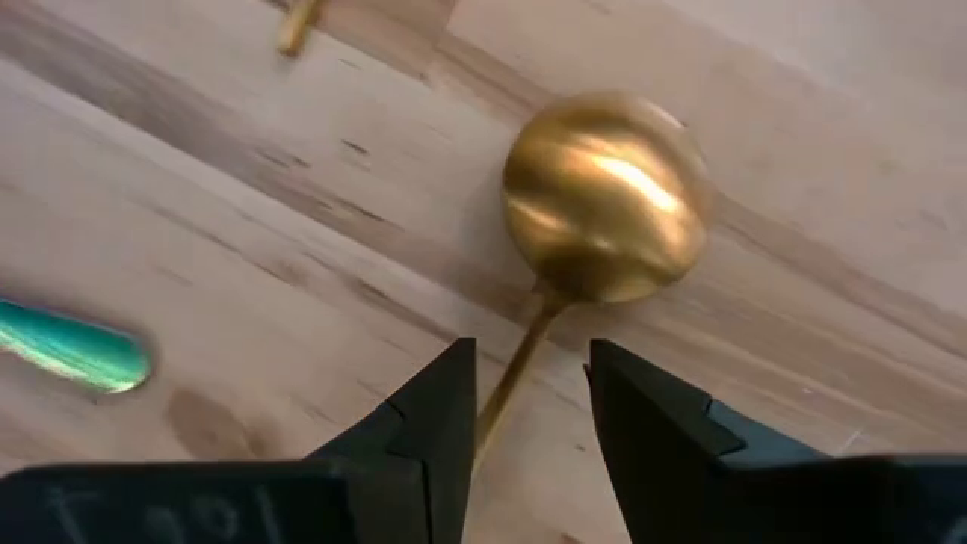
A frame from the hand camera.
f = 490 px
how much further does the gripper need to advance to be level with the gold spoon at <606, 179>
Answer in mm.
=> Approximately 17mm
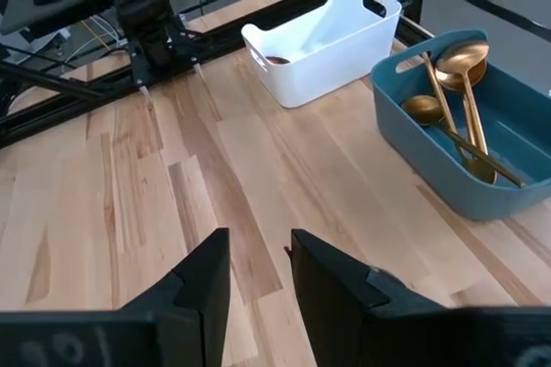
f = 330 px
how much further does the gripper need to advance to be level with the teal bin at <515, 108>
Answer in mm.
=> Approximately 266mm
